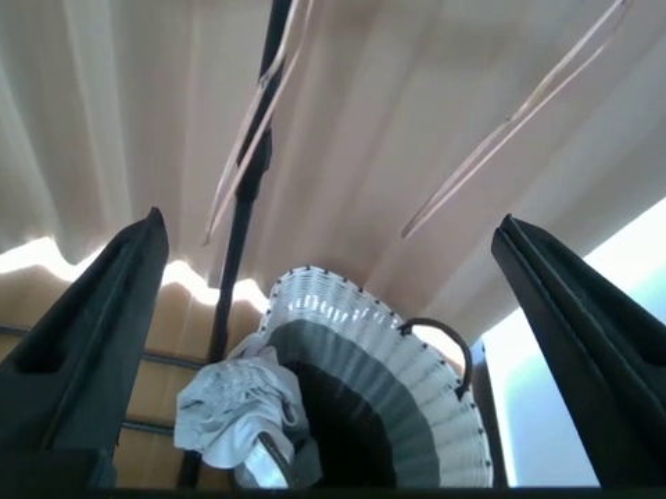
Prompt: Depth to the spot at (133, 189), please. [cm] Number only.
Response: 93.0

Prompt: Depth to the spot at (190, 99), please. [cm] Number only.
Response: 74.7

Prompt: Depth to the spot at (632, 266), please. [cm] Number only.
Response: 88.8

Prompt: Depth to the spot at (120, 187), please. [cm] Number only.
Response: 93.0

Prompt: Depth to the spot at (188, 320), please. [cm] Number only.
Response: 106.5

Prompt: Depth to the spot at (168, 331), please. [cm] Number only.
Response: 103.8

